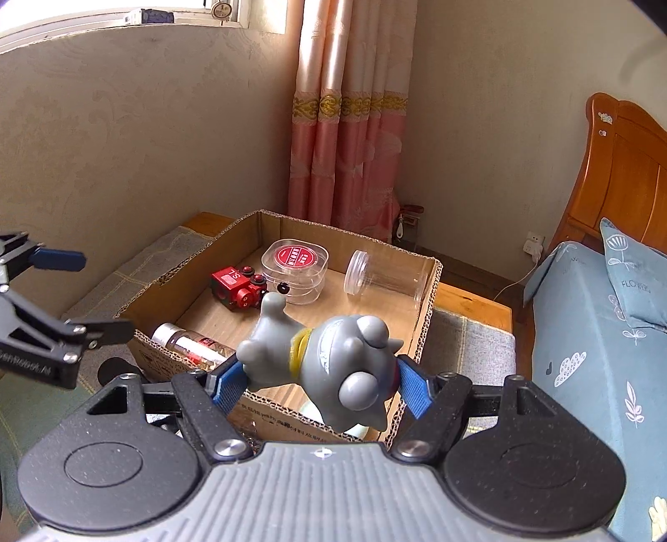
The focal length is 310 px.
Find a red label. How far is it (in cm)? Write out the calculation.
Pixel: (295, 257)
Endpoints: (274, 256), (316, 256)
Size in the image = 316 - 274 = 42 px
Physical size: about 5.0 cm
Depth = focal length * physical size / size in the image = 310 * 5.0 / 42 = 36.9 cm
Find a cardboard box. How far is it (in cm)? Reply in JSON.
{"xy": [179, 298], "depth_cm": 31.3}
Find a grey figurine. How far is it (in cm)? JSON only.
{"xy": [344, 364], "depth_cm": 10.9}
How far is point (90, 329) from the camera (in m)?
0.146
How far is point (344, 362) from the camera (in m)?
0.109
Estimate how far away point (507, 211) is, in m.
1.127
